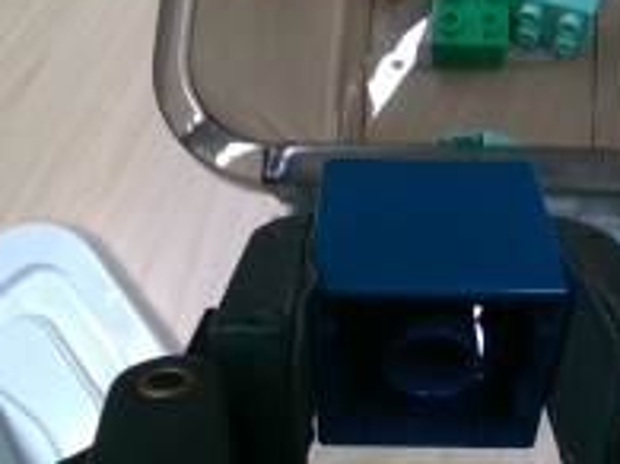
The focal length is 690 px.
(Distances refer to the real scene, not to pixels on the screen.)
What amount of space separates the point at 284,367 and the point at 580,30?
0.237 m

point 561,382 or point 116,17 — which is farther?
point 116,17

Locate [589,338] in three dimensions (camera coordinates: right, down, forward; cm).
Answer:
(3.4, 1.3, 8.0)

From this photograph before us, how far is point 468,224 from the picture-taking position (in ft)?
0.314

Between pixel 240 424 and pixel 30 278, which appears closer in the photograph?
pixel 240 424

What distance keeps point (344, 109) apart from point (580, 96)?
10.2 cm

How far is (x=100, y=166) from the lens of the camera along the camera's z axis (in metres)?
0.333

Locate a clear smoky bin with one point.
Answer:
(220, 125)

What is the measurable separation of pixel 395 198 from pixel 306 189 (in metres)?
0.067

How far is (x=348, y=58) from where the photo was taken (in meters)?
0.315

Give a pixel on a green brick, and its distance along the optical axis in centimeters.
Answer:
[475, 11], 28.3 centimeters

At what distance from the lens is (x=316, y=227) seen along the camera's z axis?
0.099m

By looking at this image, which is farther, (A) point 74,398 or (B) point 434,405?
(A) point 74,398

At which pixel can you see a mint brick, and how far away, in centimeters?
(561, 7), 26.0 centimeters

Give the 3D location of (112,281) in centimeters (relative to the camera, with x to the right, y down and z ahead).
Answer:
(-8.5, 2.1, 30.8)

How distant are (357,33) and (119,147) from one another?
12.4 centimetres

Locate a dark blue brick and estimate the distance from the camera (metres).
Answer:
(443,274), 0.089 metres

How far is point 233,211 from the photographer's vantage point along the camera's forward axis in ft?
1.023

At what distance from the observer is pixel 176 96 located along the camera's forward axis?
0.592 ft

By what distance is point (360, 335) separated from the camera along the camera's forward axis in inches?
3.98

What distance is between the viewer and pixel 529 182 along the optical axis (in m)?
0.106
